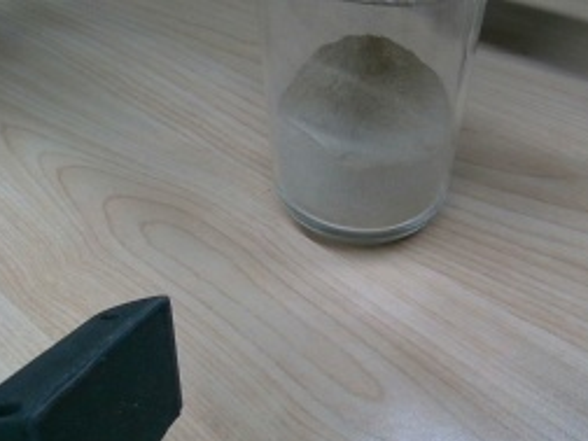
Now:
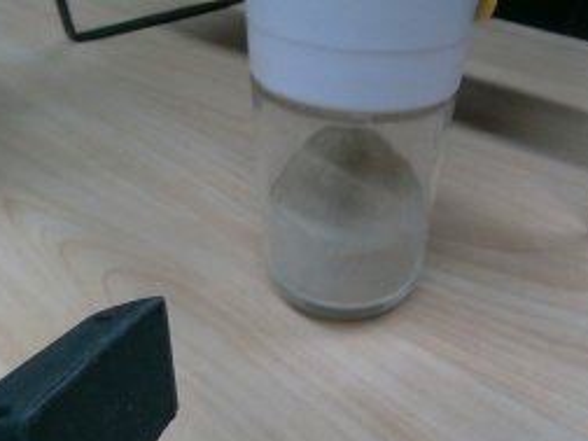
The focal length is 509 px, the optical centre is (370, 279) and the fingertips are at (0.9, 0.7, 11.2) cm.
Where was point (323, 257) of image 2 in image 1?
[338, 174]
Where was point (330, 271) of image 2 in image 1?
[345, 190]
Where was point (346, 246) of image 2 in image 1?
[363, 160]
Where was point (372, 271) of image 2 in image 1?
[392, 189]
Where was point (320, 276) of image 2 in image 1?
[335, 195]
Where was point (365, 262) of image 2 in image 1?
[384, 178]
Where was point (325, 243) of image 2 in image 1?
[340, 158]
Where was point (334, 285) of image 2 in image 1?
[351, 206]
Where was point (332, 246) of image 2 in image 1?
[348, 160]
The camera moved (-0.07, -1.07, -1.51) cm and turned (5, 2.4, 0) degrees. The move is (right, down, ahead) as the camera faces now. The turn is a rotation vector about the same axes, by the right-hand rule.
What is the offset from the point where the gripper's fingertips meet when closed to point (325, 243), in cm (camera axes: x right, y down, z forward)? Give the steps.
Same point in image 1: (340, 158)
Lens distortion: small
Without the rotation = (340, 158) rotated by (-5, -2.4, 0) degrees = (319, 204)
Disparity in y = 204 - 243 = -39 px
Pixels from centre = 204 - 279 = -75 px
Depth = (focal length × move down - pixels from centre × move ahead) / disparity = (509 × (-1.07) - (-75) × (-1.51)) / (-39) = (-544.63 - 113.25) / (-39) = -657.88 / (-39) = 16.9 cm
Right of the camera = (x - centre x) × depth / focal length = (325 - 370) × 16.9 / 509 = -1.5 cm
Down from the camera = (y - centre y) × depth / focal length = (243 - 279) × 16.9 / 509 = -1.2 cm
Offset = (right, down, depth) - fingertips = (-1.5, -1.2, 16.9) - (0.9, 0.7, 11.2) = (-2.4, -1.9, 5.7) cm
Is that point where the fingertips would close? no
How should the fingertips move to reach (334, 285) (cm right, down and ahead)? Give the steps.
Same point in image 1: (351, 206)
Lens distortion: small
Without the rotation = (351, 206) rotated by (-5, -2.4, 0) degrees = (330, 251)
Disparity in y = 251 - 285 = -34 px
Pixels from centre = 251 - 279 = -28 px
Depth = (focal length × move down - pixels from centre × move ahead) / disparity = (509 × (-1.07) - (-28) × (-1.51)) / (-34) = (-544.63 - 42.28) / (-34) = -586.91 / (-34) = 17.3 cm
Right of the camera = (x - centre x) × depth / focal length = (334 - 370) × 17.3 / 509 = -1.2 cm
Down from the camera = (y - centre y) × depth / focal length = (285 - 279) × 17.3 / 509 = 0.2 cm
Offset = (right, down, depth) - fingertips = (-1.2, 0.2, 17.3) - (0.9, 0.7, 11.2) = (-2.1, -0.5, 6.1) cm
Is that point where the fingertips would close? no
